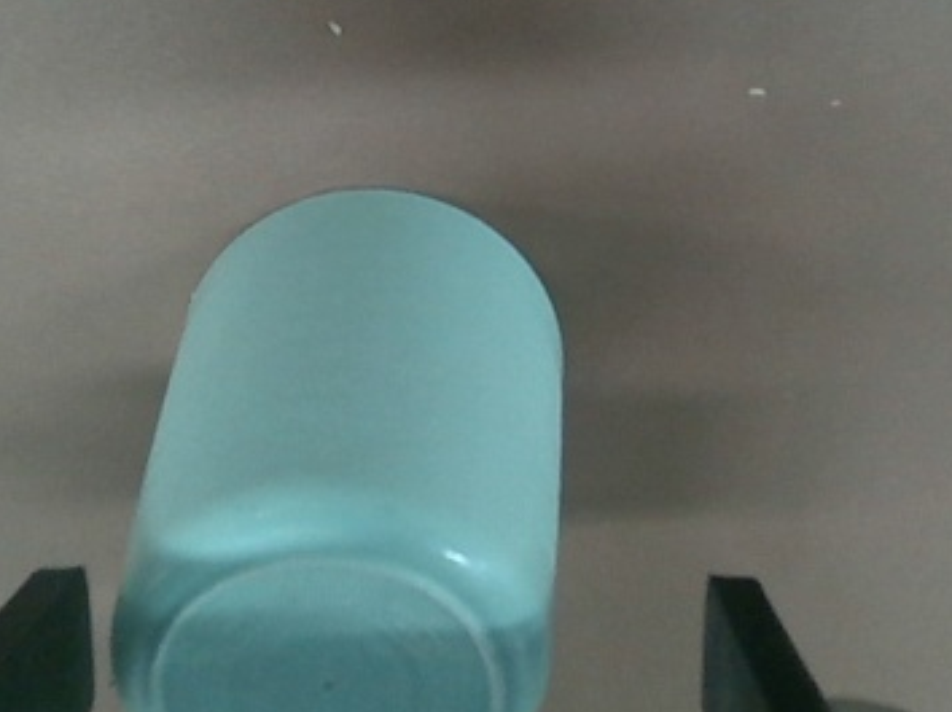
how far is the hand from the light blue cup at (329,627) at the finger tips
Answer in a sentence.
It's 3.9 centimeters.
